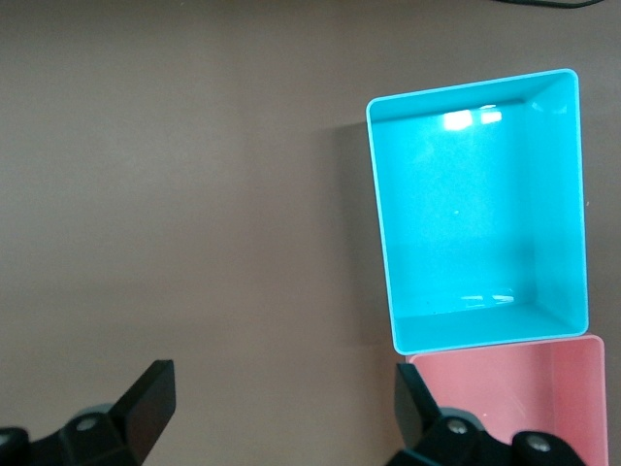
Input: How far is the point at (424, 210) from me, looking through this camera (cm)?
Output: 55.2
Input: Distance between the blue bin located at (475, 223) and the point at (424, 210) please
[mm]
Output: 78
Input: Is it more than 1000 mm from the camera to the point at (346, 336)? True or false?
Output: false
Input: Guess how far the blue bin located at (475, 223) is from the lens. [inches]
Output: 21.6
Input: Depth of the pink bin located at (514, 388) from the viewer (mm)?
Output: 580
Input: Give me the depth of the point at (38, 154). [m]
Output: 0.575
